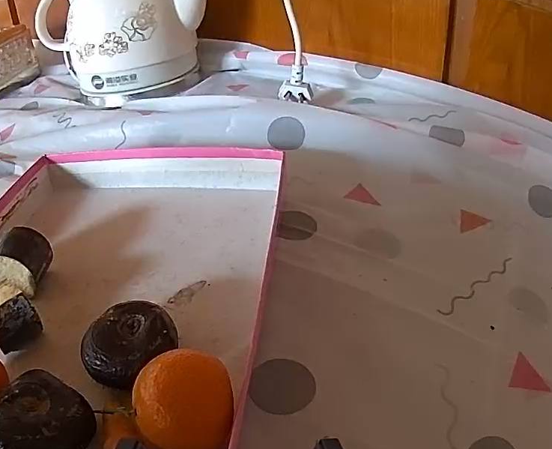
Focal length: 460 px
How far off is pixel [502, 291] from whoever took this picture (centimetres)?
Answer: 25 centimetres from the camera.
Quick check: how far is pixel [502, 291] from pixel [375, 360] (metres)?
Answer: 0.10 metres or so.
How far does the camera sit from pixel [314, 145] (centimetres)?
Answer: The camera is 37 centimetres from pixel [314, 145].
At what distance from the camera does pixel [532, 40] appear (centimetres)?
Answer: 40 centimetres or so.
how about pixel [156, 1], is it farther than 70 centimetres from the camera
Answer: no
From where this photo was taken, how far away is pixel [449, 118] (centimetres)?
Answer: 43 centimetres from the camera.
